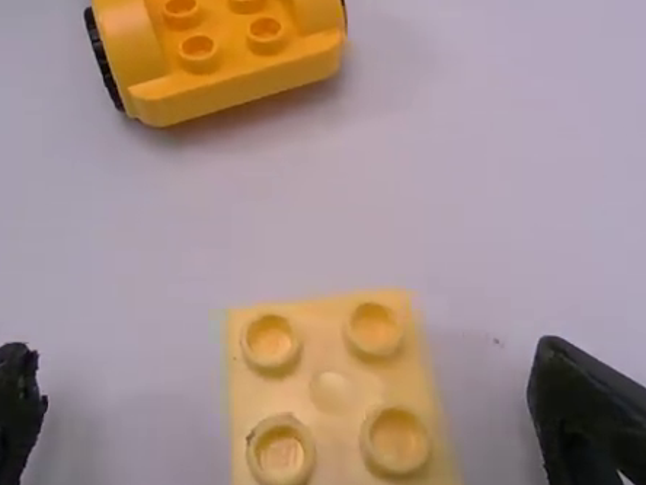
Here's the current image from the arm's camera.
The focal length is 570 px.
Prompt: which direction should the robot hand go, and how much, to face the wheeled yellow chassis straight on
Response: 16 millimetres left, 45 millimetres up

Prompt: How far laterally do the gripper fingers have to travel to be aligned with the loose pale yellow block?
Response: 8 millimetres right

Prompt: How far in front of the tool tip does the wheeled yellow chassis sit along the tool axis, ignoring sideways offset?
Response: Approx. 75 millimetres

